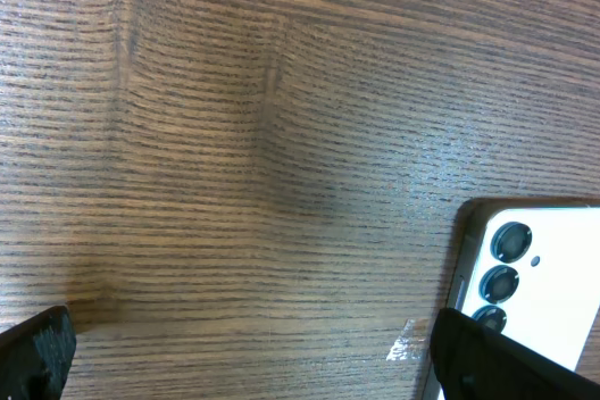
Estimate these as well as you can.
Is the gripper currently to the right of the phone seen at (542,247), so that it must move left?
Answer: No.
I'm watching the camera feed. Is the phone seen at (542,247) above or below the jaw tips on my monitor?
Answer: Above.
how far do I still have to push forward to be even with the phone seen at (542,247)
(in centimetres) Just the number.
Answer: 3.8
